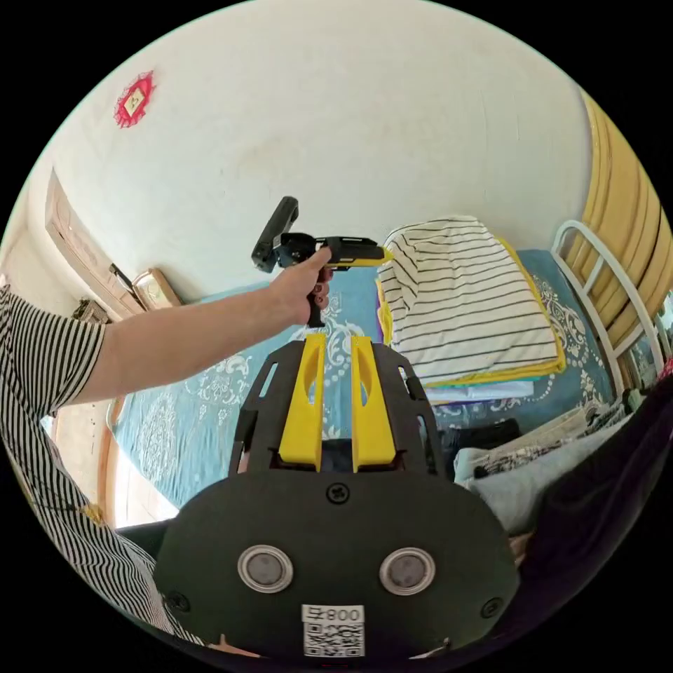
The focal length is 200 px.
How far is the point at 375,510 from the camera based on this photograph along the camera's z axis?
0.04m

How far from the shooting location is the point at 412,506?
41mm

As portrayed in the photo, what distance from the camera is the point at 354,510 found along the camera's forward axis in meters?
0.04

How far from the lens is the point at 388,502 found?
0.139 ft

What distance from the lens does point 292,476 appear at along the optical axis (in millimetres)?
48

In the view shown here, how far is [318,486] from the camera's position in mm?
46

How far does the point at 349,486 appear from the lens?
4.7cm

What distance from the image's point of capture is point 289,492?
0.04 meters
